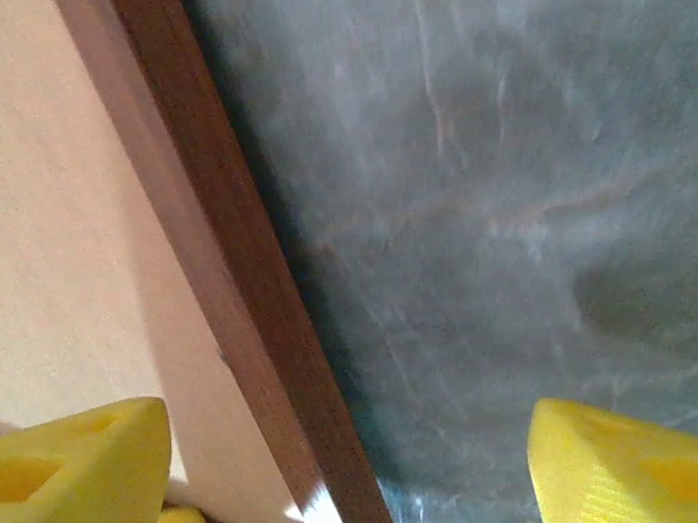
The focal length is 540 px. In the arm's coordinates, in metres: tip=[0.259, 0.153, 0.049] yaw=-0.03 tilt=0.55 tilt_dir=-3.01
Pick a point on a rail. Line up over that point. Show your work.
Rail: pixel (206, 211)
Where the gripper would land: (429, 314)
Error right in the image ≈ -0.040 m
Error up in the image ≈ 0.026 m
Image right, in the arm's axes = (cos(yaw), sin(yaw)) = (cos(-0.03), sin(-0.03)) = (1.000, -0.030)
Image up, in the arm's axes = (-sin(yaw), cos(yaw)) = (0.030, 1.000)
Move = error right × image right + error up × image up = -0.040 × (1.000, -0.030) + 0.026 × (0.030, 1.000) = (-0.039, 0.027) m
Target = tip + move = (0.259, 0.153) + (-0.039, 0.027) = (0.220, 0.180) m
Length of the move = √((-0.039)² + 0.027²) = 0.047 m
Lined up to begin with (within 0.02 m)? 0.047 ≥ 0.02, so no
